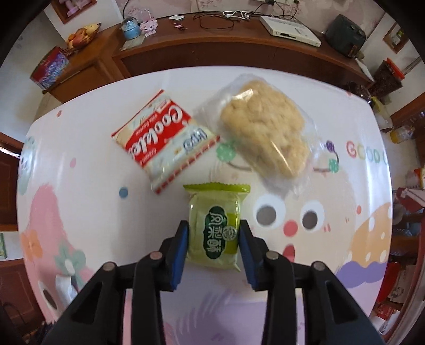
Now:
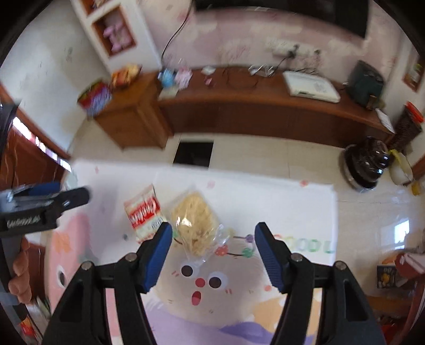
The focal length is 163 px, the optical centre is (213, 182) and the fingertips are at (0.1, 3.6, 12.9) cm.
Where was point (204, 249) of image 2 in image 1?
[305, 162]
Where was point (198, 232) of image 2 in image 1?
[287, 134]
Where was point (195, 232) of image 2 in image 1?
[282, 134]
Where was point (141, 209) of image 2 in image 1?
[153, 126]
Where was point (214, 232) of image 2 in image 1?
[308, 132]
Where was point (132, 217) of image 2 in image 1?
[135, 146]
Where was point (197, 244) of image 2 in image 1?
[294, 154]
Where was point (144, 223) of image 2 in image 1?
[164, 147]
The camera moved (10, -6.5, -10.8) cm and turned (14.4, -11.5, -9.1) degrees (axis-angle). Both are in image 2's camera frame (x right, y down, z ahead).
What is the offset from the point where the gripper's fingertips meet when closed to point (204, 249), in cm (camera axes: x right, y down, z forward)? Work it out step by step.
In image 1: (305, 162)
Lens distortion: large, but it mostly cancels out here
Corrected for the turn = (305, 162) rotated by (-14.4, 11.5, 9.1) degrees = (355, 224)
Parallax in x = 355 - 204 = 151 px
Pixels from centre = 355 - 213 = 142 px
Depth = (focal length * move right - pixels from centre * move ahead) / parallax = (163 * 10 - 142 * (-10.8)) / 151 = (1630 - (-1533.6)) / 151 = 3163.6 / 151 = 21.0 cm
Right of the camera: about -1.2 cm
Down from the camera: about 9.1 cm
Offset = (right, down, depth) - fingertips = (-1.2, 9.1, 21.0) - (0.1, 3.6, 12.9) = (-1.3, 5.5, 8.1) cm
Between the fingers? no
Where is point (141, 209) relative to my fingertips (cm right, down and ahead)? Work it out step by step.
In image 1: (153, 126)
Lens distortion: small
Corrected for the turn = (153, 126) rotated by (-14.4, 11.5, 9.1) degrees = (196, 165)
Parallax in x = 196 - 141 = 55 px
Pixels from centre = 196 - 213 = -17 px
Depth = (focal length * move right - pixels from centre * move ahead) / parallax = (163 * 10 - (-17) * (-10.8)) / 55 = (1630 - 183.6) / 55 = 1446.4 / 55 = 26.3 cm
Right of the camera: about -12.6 cm
Down from the camera: about 4.7 cm
Offset = (right, down, depth) - fingertips = (-12.6, 4.7, 26.3) - (0.1, 3.6, 12.9) = (-12.7, 1.1, 13.4) cm
Between the fingers? no
